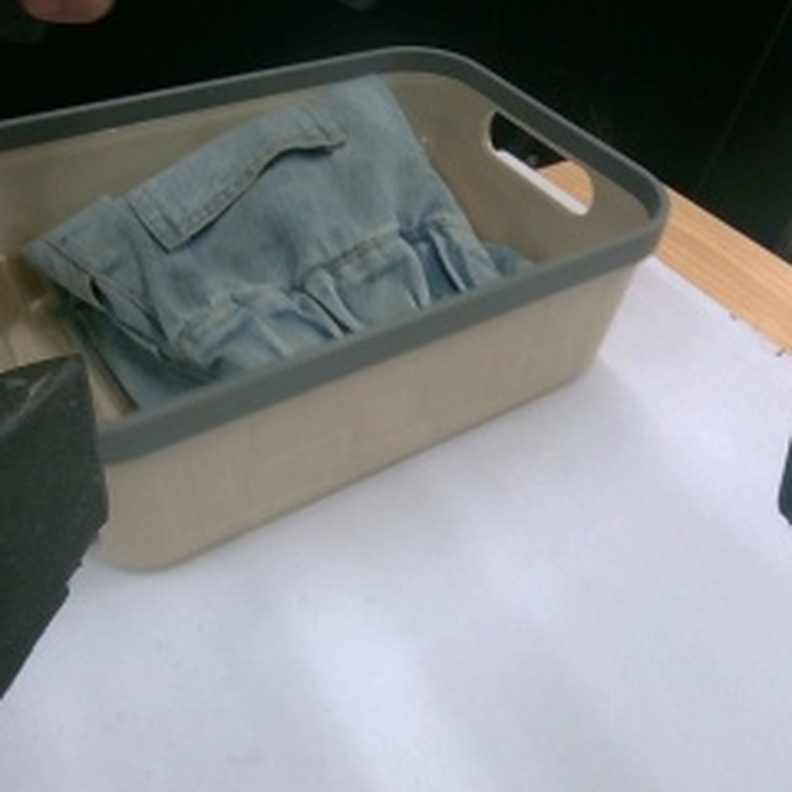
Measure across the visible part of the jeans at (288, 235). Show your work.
Actual size ≈ 18.0 cm
Edges: (72, 327), (434, 174)
Size in the image = sqrt((434 - 72)^2 + (327 - 174)^2) = 393 px
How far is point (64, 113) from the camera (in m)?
0.313
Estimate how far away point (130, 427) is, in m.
0.195
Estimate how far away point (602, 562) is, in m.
0.277
